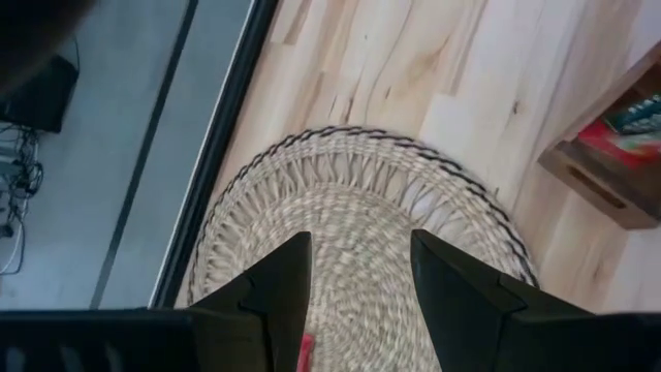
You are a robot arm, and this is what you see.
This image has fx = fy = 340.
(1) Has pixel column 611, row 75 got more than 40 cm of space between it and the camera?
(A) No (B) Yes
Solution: A
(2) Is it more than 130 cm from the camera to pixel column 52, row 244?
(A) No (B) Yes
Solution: B
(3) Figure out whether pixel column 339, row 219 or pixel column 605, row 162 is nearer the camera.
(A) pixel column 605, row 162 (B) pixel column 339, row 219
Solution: A
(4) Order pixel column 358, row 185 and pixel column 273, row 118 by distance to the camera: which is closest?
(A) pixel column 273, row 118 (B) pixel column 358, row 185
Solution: B
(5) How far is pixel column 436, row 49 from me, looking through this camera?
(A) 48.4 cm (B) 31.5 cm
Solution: B
